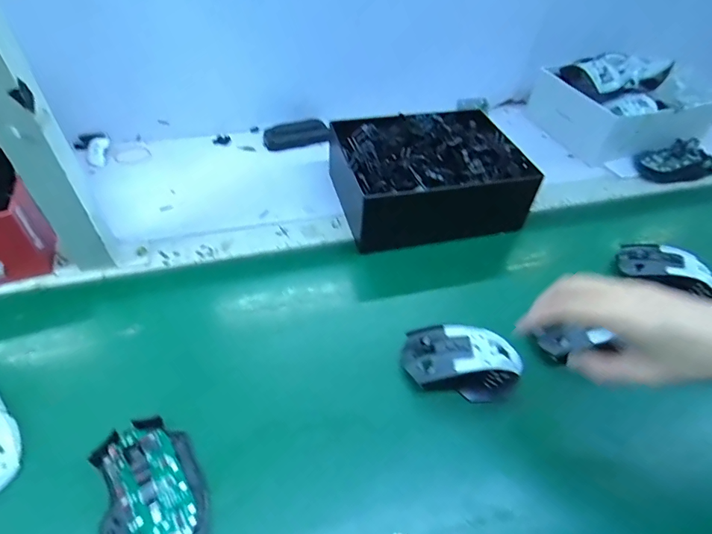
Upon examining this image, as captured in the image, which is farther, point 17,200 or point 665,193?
point 665,193

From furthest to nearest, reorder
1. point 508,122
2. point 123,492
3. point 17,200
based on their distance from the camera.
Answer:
1. point 508,122
2. point 17,200
3. point 123,492

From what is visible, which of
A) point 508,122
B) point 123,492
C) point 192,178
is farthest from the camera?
point 508,122

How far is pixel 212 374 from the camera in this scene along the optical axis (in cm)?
47.2

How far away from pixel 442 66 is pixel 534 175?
449mm

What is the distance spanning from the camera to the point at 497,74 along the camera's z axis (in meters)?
0.763

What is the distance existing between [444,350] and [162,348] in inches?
11.87

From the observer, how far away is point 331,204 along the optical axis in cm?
58.6

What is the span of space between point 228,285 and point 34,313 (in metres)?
0.197

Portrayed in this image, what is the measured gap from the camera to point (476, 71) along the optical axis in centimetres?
79.2

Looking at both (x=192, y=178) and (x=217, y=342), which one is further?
(x=192, y=178)

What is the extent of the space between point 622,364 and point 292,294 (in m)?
0.332

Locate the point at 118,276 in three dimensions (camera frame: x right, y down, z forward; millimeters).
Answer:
(-270, 11, 481)

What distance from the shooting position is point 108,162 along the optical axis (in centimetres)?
62.6

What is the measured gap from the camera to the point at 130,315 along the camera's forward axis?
1.523 ft

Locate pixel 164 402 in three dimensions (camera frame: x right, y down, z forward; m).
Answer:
(-0.202, 0.143, 0.448)

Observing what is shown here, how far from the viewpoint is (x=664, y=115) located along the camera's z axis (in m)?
0.619

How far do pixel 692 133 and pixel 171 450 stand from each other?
82.9 cm

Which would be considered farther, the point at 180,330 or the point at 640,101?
the point at 640,101

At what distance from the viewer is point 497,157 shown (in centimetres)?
53.1

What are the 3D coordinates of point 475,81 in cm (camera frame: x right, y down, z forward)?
(23.0, -35.9, 81.9)

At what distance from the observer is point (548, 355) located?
0.430 meters

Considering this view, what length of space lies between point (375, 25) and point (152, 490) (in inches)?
36.57
